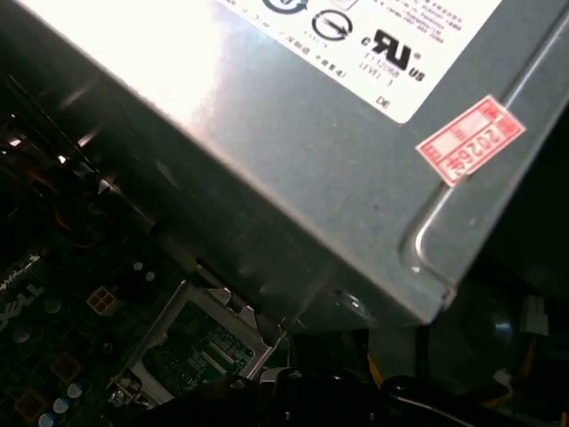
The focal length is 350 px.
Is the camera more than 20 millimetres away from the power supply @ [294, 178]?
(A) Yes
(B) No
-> (A) Yes
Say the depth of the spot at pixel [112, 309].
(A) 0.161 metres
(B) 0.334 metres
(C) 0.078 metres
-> (A) 0.161 metres
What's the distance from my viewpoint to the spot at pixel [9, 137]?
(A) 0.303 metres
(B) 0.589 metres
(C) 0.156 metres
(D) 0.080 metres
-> (C) 0.156 metres
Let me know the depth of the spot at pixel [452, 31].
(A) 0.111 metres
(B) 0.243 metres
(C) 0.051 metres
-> (C) 0.051 metres
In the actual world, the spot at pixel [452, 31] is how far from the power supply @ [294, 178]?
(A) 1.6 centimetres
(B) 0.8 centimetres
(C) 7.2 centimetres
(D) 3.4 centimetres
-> (D) 3.4 centimetres
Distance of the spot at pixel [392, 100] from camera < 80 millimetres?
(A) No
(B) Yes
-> (B) Yes
